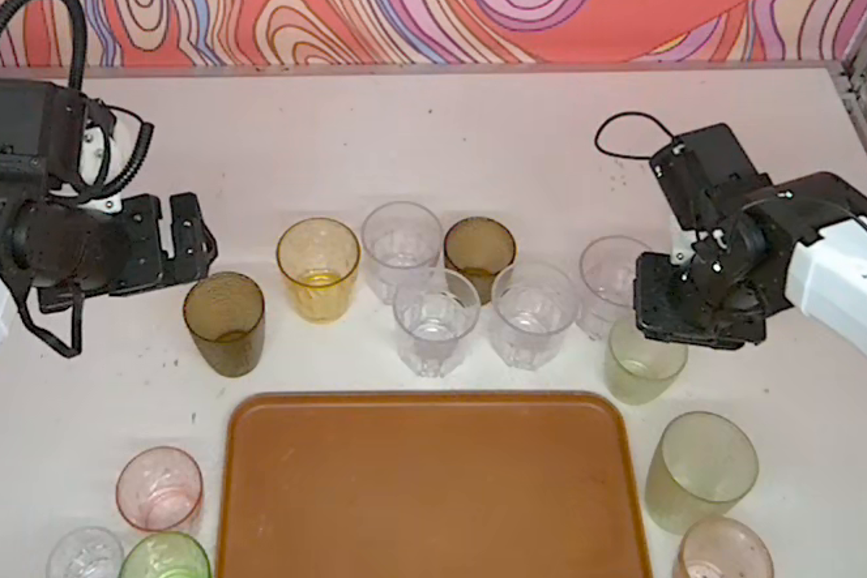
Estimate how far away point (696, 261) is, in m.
0.714
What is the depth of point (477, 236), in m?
0.984
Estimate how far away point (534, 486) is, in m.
0.894
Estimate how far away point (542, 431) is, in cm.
92.3
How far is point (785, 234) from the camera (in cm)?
59.1
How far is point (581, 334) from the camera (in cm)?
99.2
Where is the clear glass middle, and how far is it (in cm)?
(534, 304), 96.9 cm
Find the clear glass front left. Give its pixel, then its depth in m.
(434, 308), 0.978 m
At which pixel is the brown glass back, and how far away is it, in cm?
(482, 248), 99.3 cm
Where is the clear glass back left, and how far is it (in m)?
(401, 242), 1.039 m
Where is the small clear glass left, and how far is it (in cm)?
(85, 564), 81.6 cm
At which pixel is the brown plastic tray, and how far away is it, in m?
(379, 547), 0.855 m
